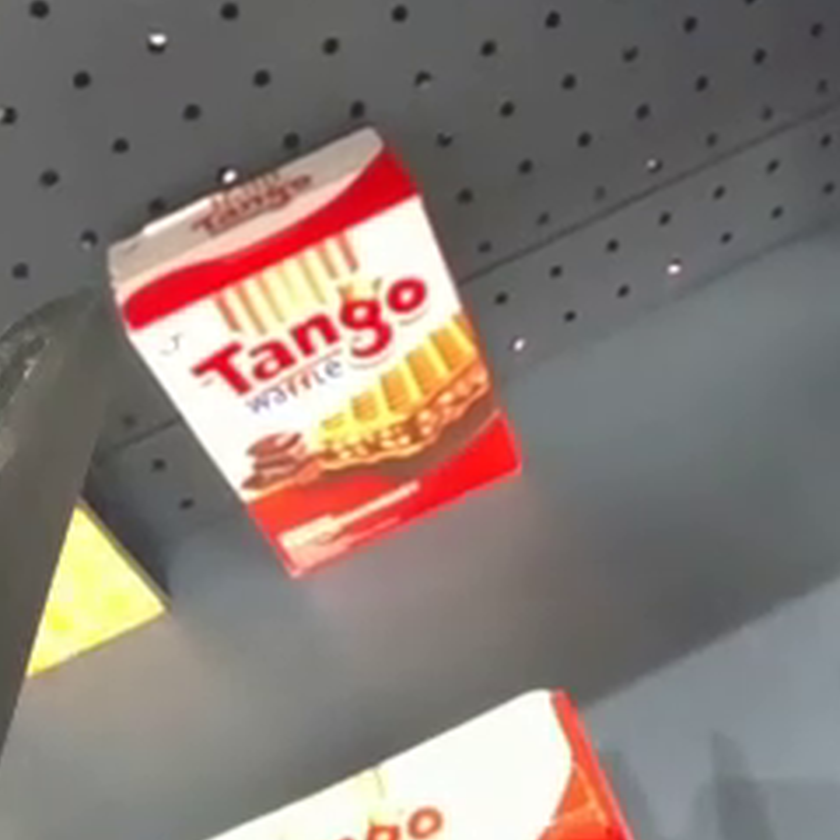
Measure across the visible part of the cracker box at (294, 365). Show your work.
Real span ≈ 9.4 cm
Edges: (183, 419), (451, 291)
Span in the image = √((451 − 183)² + (419 − 291)²) = 297 px
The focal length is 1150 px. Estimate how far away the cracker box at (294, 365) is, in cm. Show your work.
Depth = focal length × real span ÷ span in the image = 1150 × 9.4 ÷ 297 = 36.4 cm
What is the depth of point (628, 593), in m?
0.391
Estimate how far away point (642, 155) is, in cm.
43.3
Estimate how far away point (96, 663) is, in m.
0.428
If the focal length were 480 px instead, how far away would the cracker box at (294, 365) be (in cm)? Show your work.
Depth = focal length × real span ÷ span in the image = 480 × 9.4 ÷ 297 = 15.2 cm
